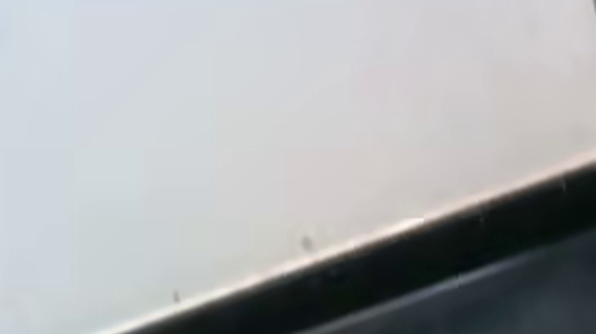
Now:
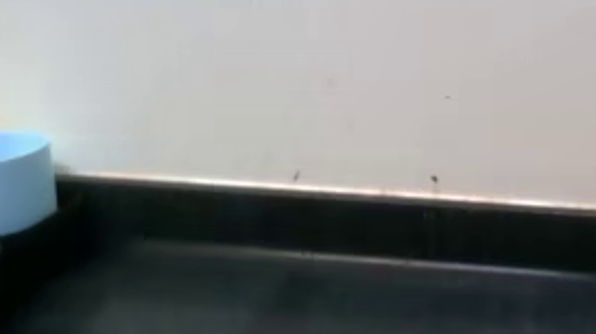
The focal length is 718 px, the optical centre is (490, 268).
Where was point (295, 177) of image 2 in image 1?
[176, 298]
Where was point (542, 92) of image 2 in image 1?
[367, 121]
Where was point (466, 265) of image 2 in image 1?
[371, 309]
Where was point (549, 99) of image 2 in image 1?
[376, 124]
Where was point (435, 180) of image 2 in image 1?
[307, 242]
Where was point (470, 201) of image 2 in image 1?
[348, 250]
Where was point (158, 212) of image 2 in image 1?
out of view
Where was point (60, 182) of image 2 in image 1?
out of view
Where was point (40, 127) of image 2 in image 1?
out of view
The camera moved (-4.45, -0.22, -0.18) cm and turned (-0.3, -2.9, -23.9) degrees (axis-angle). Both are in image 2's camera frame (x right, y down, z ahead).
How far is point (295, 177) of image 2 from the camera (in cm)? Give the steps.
Match in image 1: (176, 298)
Lens distortion: small
With the camera's turn undone = (176, 298) rotated by (0.3, 2.9, 23.9) degrees = (232, 174)
Shift in x = 232 − 295 = -63 px
Pixels from centre = 232 − 490 = -258 px
Depth = (focal length × move right − pixels from centre × move ahead) / shift = (718 × (-4.45) − (-258) × (-0.18)) / (-63) = (-3195.1 − 46.44) / (-63) = -3241.54 / (-63) = 51.5 cm
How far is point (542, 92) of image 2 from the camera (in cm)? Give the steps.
Match in image 1: (367, 121)
Lens distortion: small
With the camera's turn undone = (367, 121) rotated by (0.3, 2.9, 23.9) degrees = (473, 88)
Shift in x = 473 − 542 = -69 px
Pixels from centre = 473 − 490 = -17 px
Depth = (focal length × move right − pixels from centre × move ahead) / shift = (718 × (-4.45) − (-17) × (-0.18)) / (-69) = (-3195.1 − 3.06) / (-69) = -3198.16 / (-69) = 46.4 cm
